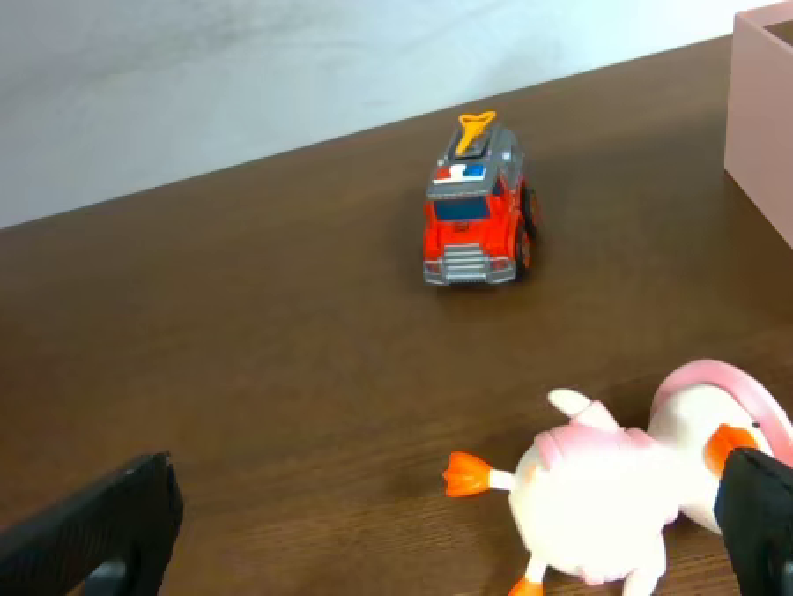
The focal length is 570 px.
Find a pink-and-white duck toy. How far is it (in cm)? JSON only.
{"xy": [605, 480], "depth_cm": 19.2}
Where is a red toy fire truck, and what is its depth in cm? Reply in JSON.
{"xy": [480, 233], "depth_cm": 32.6}
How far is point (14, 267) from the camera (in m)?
0.548
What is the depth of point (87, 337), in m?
0.421
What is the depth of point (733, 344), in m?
0.278
